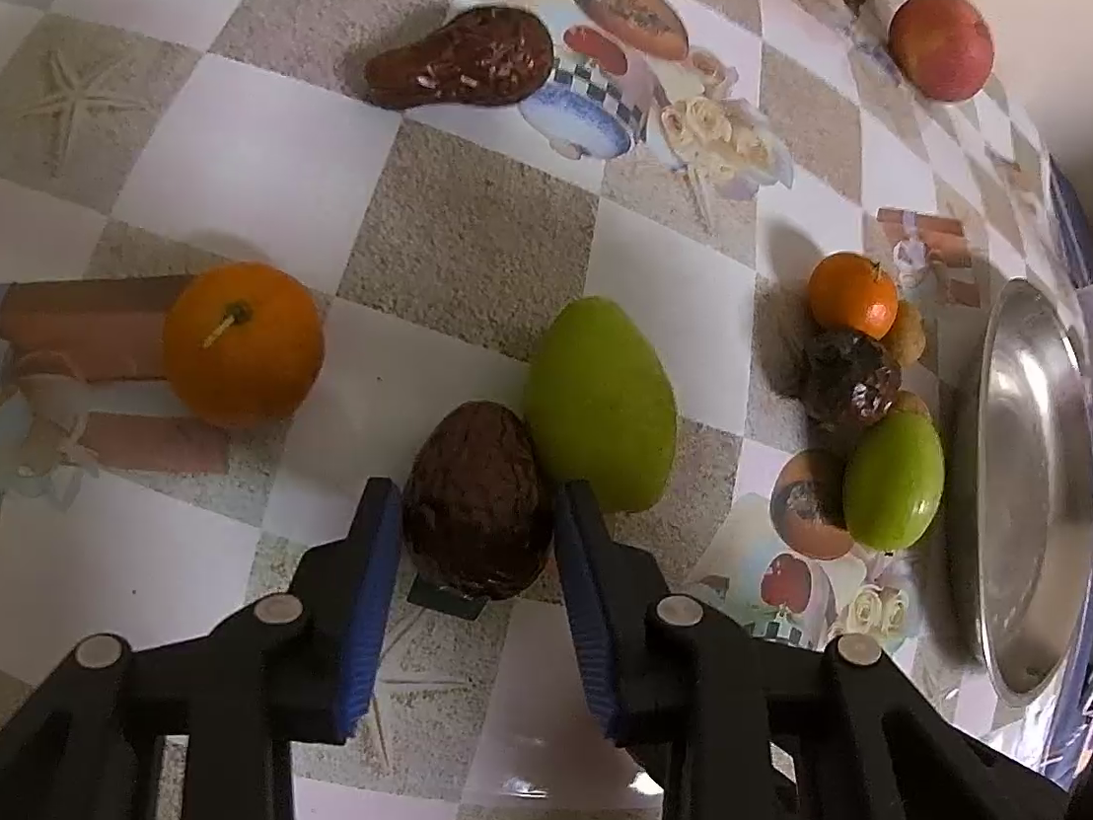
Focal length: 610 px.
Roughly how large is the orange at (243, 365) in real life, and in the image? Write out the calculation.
Actual span ≈ 3.5 cm
Endpoints: (243, 262), (243, 427)
Apparent span = 427 - 262 = 165 px
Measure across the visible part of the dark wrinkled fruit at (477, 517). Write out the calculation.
Actual span ≈ 4.4 cm
Endpoints: (477, 402), (477, 596)
Apparent span = 596 - 402 = 194 px
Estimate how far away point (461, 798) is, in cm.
12.5
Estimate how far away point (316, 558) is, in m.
0.10
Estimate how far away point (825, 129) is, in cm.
23.3
